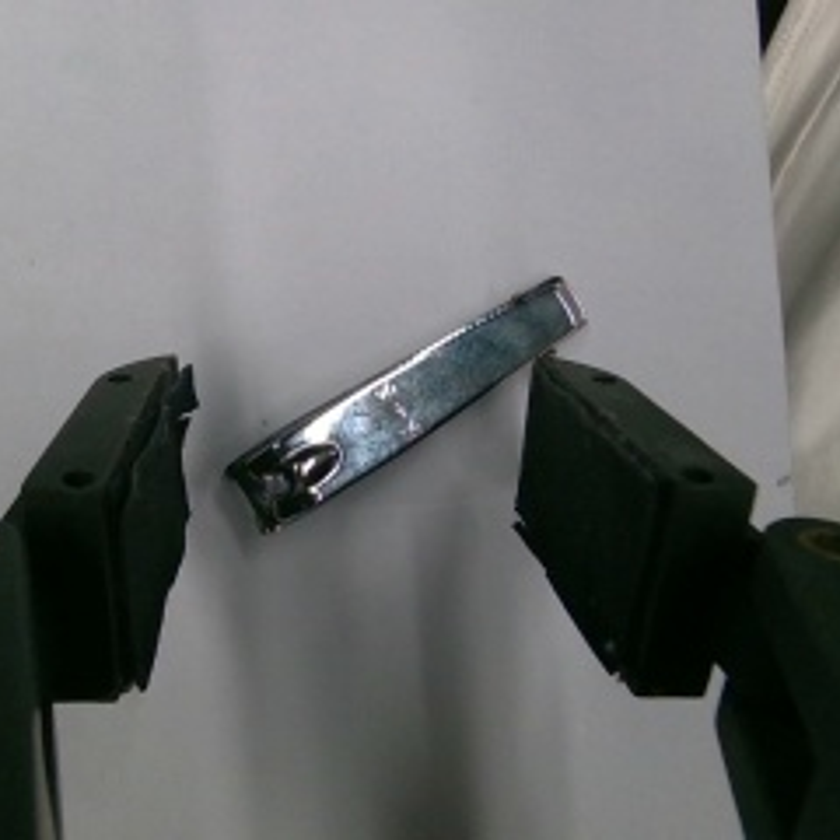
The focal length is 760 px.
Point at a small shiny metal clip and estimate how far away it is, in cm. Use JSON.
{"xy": [330, 446], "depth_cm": 10.4}
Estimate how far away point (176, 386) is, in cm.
9.6
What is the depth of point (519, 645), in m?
0.116
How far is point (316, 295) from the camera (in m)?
0.115
